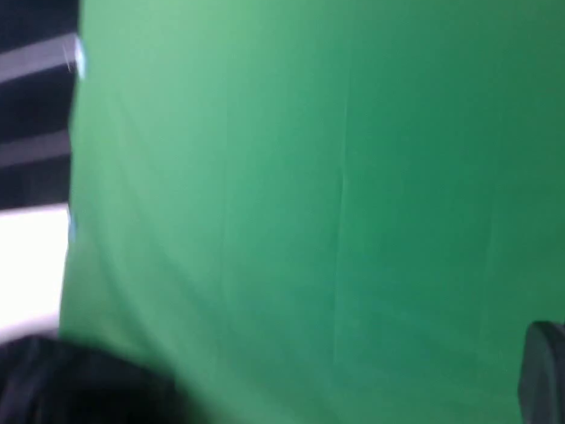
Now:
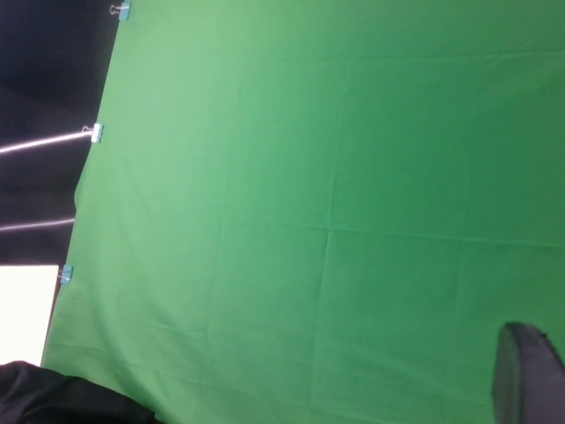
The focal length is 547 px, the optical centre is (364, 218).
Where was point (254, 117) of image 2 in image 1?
[253, 50]
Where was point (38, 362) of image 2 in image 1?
[56, 318]
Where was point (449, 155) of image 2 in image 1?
[478, 87]
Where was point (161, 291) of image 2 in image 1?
[170, 246]
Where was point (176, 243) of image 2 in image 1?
[181, 195]
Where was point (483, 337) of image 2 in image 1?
[519, 292]
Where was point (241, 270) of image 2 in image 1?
[252, 223]
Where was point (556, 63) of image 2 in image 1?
out of view
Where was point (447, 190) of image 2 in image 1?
[476, 129]
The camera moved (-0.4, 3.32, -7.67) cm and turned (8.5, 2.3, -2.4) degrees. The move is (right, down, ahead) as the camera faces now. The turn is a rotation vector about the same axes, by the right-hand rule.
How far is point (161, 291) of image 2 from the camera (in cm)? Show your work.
Same point in image 1: (170, 246)
Lens distortion: small
Corrected for the turn = (170, 246) rotated by (-8.5, -2.3, 2.4) degrees = (138, 321)
Parallax in y = 321 - 291 = 30 px
Pixels from centre = 321 - 218 = 103 px
Depth = (focal length · move down - pixels from centre · move ahead) / parallax = (547 · 3.32 - 103 · (-7.67)) / 30 = (1816.04 - (-790.01)) / 30 = 2606.05 / 30 = 86.9 cm
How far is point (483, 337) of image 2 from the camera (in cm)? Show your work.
Same point in image 1: (519, 292)
Lens distortion: small
Corrected for the turn = (519, 292) rotated by (-8.5, -2.3, 2.4) degrees = (495, 382)
Parallax in y = 382 - 337 = 45 px
Pixels from centre = 382 - 218 = 164 px
Depth = (focal length · move down - pixels from centre · move ahead) / parallax = (547 · 3.32 - 164 · (-7.67)) / 45 = (1816.04 - (-1257.88)) / 45 = 3073.92 / 45 = 68.3 cm
